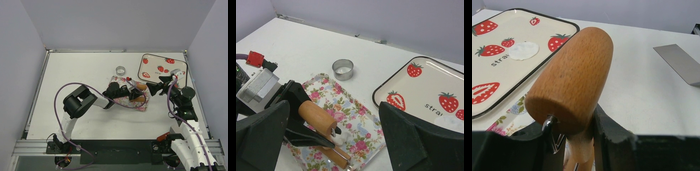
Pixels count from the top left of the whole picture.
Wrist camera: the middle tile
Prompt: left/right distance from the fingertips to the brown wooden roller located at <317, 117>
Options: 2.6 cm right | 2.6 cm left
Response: 2.6 cm left

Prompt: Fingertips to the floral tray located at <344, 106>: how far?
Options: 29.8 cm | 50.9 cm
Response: 29.8 cm

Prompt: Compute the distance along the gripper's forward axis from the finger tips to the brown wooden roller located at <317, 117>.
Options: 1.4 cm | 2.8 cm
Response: 2.8 cm

